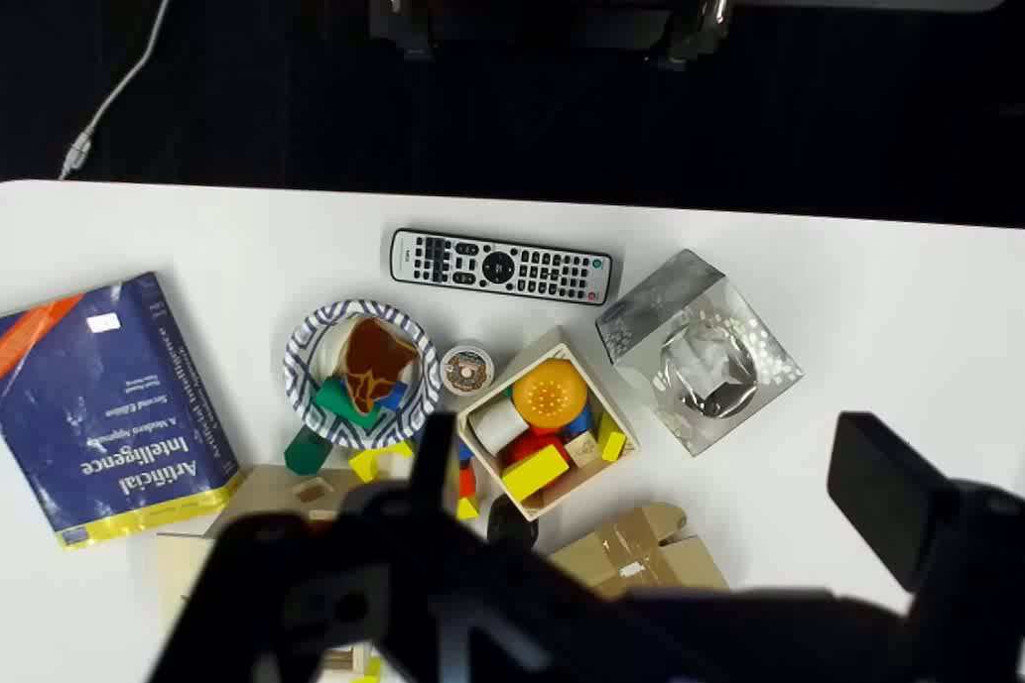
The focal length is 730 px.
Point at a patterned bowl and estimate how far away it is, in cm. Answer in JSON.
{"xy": [399, 424], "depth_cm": 70.0}
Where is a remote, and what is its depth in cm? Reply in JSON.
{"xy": [448, 261], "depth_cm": 67.5}
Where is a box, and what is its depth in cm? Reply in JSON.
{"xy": [681, 325], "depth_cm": 58.2}
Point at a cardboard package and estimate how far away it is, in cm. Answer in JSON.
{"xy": [623, 558], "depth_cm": 73.1}
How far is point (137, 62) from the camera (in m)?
1.333
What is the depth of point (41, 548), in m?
0.773
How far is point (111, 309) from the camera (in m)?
0.652
